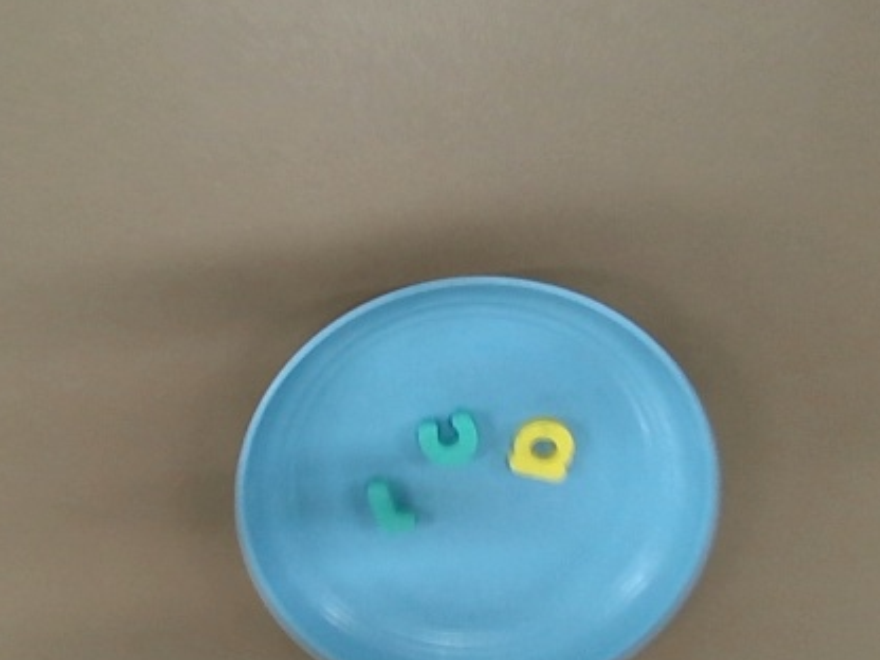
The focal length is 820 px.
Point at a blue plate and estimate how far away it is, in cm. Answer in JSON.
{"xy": [453, 578], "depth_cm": 36.9}
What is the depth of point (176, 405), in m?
0.349
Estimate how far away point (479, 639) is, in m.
0.378
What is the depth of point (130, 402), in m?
0.349
